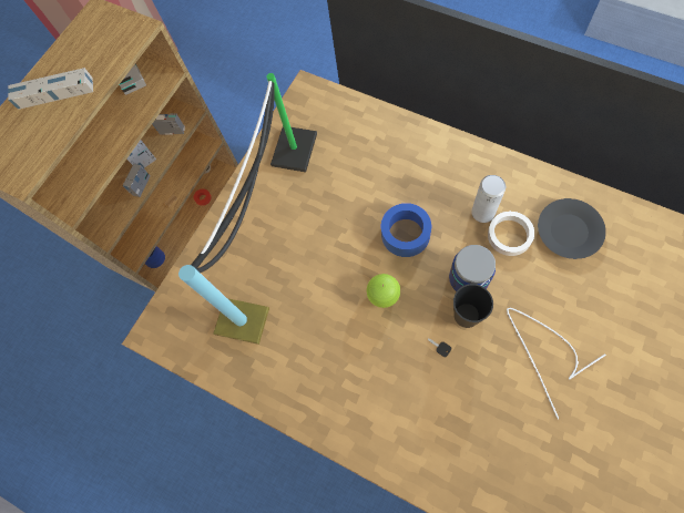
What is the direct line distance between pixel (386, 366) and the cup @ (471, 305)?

Roughly 22.5 cm

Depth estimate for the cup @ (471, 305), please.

Roughly 112.6 cm

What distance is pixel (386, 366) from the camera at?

Roughly 110.2 cm

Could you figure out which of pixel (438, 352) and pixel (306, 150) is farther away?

Pixel (306, 150)

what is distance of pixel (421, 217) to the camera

Roughly 116.0 cm

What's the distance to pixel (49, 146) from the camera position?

Roughly 134.9 cm

